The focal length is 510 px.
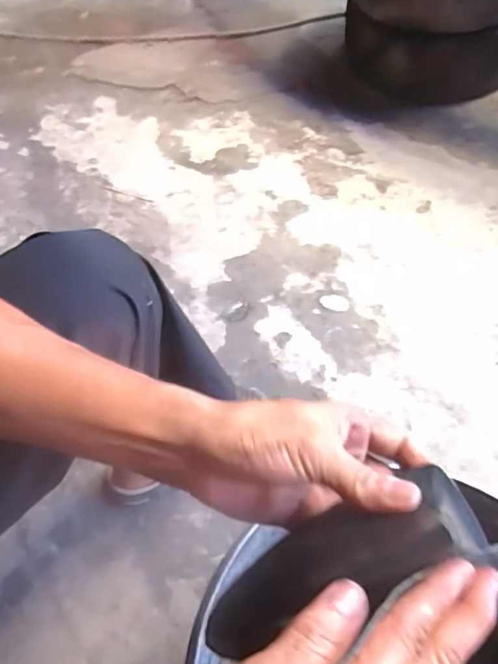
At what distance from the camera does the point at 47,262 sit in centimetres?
39.4

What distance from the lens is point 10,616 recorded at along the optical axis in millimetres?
685

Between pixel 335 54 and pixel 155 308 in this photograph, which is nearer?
pixel 155 308

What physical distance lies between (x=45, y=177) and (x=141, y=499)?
0.86 meters

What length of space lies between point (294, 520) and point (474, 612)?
0.369ft

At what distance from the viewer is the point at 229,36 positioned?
1.67 meters

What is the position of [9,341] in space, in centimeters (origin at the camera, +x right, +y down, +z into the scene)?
(-14.5, 0.5, 31.8)

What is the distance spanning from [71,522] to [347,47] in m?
1.42

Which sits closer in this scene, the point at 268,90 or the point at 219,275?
the point at 219,275

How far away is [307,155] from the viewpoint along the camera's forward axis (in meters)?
1.30

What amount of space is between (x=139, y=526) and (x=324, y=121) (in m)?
1.14

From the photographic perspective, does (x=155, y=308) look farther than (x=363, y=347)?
No

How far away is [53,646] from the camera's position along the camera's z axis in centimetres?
66.5

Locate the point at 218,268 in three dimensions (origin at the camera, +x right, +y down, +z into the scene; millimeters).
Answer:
(-60, -134, 1071)

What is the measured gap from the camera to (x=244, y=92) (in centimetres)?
148.1

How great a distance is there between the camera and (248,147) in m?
1.32

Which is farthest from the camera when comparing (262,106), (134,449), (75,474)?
(262,106)

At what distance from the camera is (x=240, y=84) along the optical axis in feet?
4.98

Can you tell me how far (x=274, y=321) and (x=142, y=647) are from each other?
562 millimetres

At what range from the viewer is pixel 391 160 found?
1266 millimetres

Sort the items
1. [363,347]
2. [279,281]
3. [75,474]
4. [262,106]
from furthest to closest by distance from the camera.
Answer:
1. [262,106]
2. [279,281]
3. [363,347]
4. [75,474]

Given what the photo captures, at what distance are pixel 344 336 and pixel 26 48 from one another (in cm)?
141.1

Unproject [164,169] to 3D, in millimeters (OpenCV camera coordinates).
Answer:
(-208, -406, 1280)
